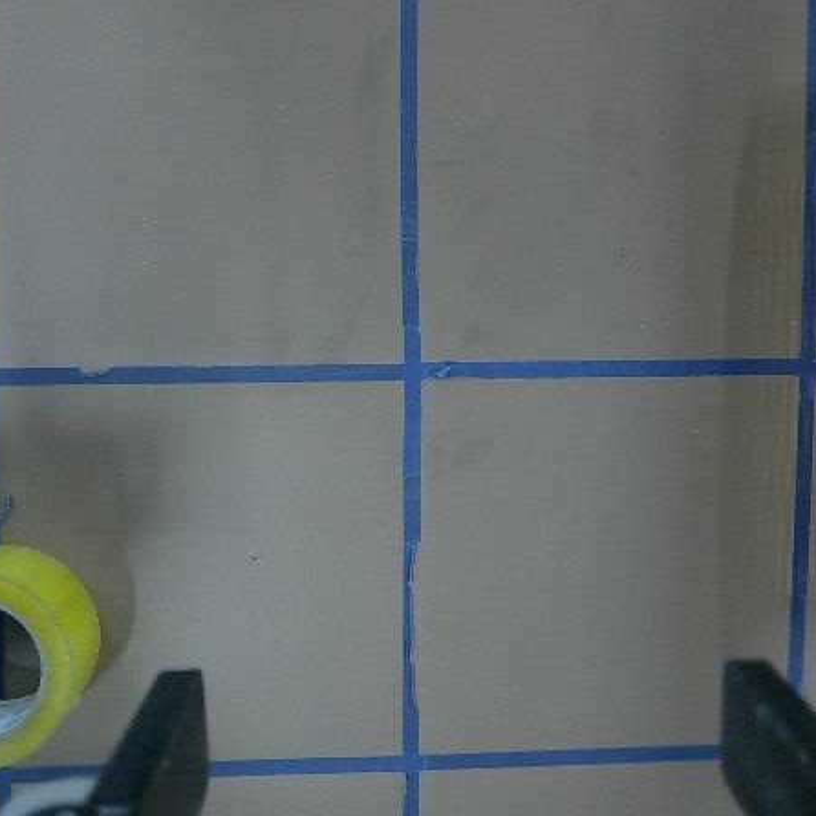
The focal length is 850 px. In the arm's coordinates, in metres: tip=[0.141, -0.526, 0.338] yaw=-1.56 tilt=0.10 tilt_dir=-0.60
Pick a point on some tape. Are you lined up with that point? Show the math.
Tape: pixel (22, 582)
Going straight down, the gripper lands at: (388, 467)
Error right in the picture ≈ -0.196 m
Error up in the picture ≈ -0.050 m
Picture right, in the arm's axes = (cos(yaw), sin(yaw)) = (cos(-1.56), sin(-1.56)) = (0.011, -1.000)
Picture up, in the arm's axes = (-sin(yaw), cos(yaw)) = (1.000, 0.011)
Move = error right · picture right + error up · picture up = -0.196 · (0.011, -1.000) + (-0.050) · (1.000, 0.011) = (-0.052, 0.195) m
Goal = tip + move = (0.141, -0.526) + (-0.052, 0.195) = (0.089, -0.331) m
Distance to move = √((-0.052)² + 0.195²) = 0.202 m
Lined up (within 0.02 m)? 0.202 ≥ 0.02, so no
